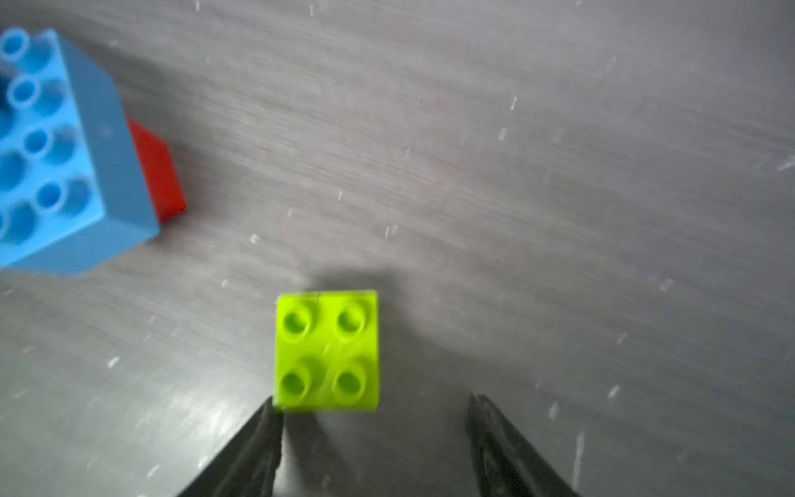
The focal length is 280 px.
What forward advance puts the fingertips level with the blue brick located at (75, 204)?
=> About 0.8 cm along the axis.
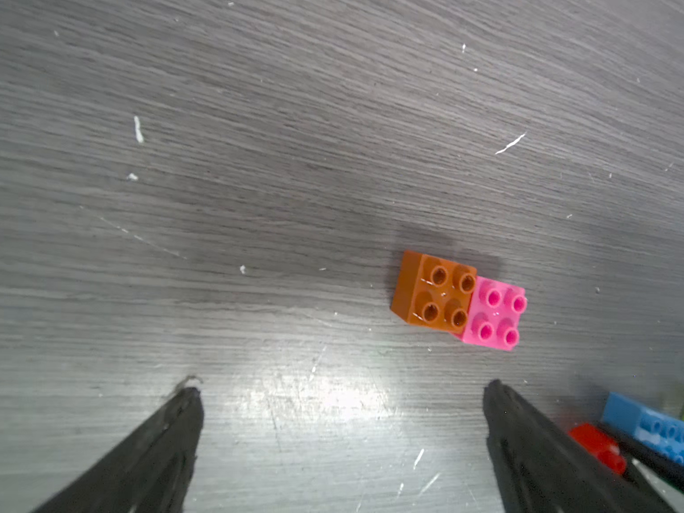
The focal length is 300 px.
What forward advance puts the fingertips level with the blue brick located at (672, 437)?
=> About 4.7 cm along the axis.
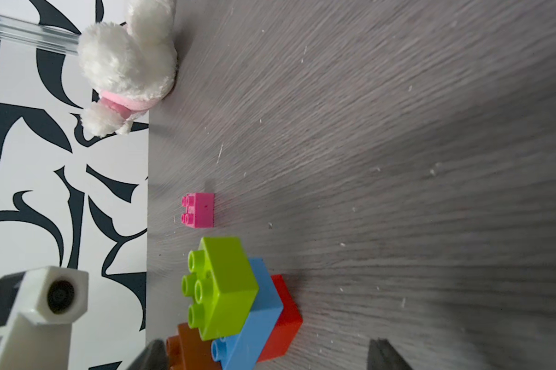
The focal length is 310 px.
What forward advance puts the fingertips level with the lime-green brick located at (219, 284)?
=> About 3.4 cm along the axis.
